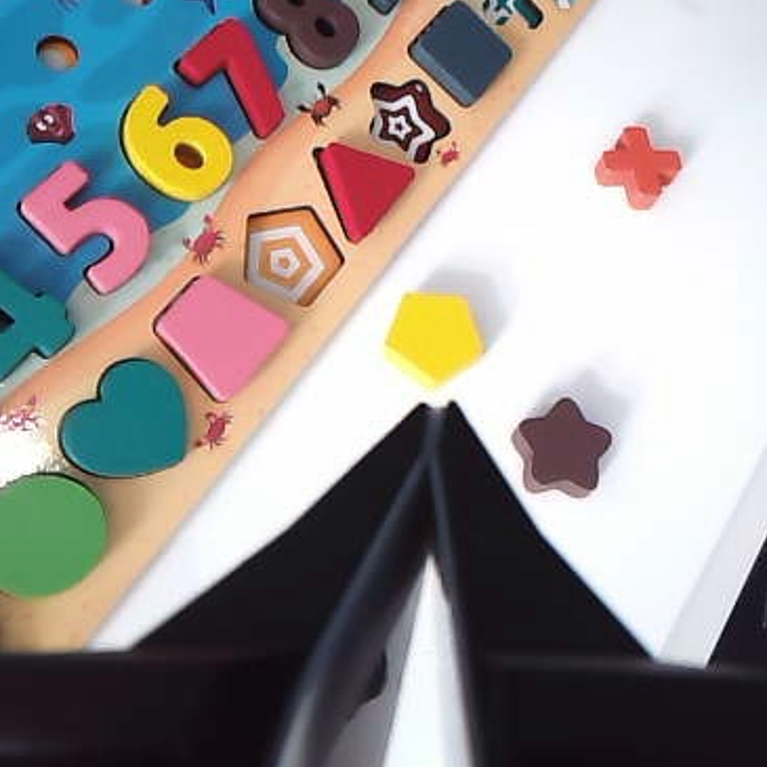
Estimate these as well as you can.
[request] Does moving the star cut-out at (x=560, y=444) a short way to the right in the image take it farther from the yellow pentagon?
[reply] yes
[request] Moving the yellow pentagon only sideways to close the gap with the star cut-out, does it go right or left?
[reply] right
